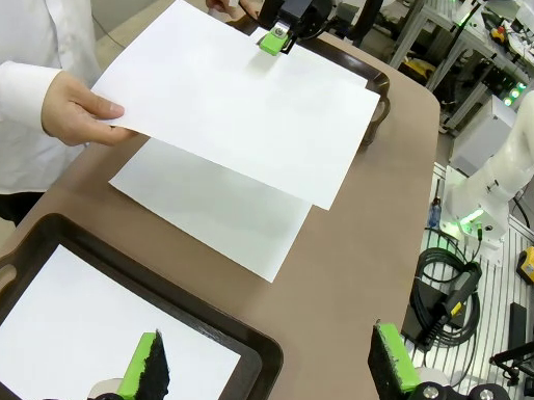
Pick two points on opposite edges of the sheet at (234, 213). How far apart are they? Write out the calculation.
Actual span ≈ 29.3 cm
Opposite edges: (131, 159), (291, 243)
Apparent span = sqrt((291 - 131)^2 + (243 - 159)^2) = 181 px
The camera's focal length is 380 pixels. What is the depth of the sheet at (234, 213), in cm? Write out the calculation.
Distance = focal length * actual span / apparent span = 380 * 29.3 / 181 = 61.5 cm
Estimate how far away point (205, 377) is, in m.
0.458
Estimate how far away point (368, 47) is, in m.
2.508
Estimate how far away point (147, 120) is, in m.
0.419
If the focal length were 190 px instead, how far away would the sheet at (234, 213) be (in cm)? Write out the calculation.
Distance = focal length * actual span / apparent span = 190 * 29.3 / 181 = 30.8 cm
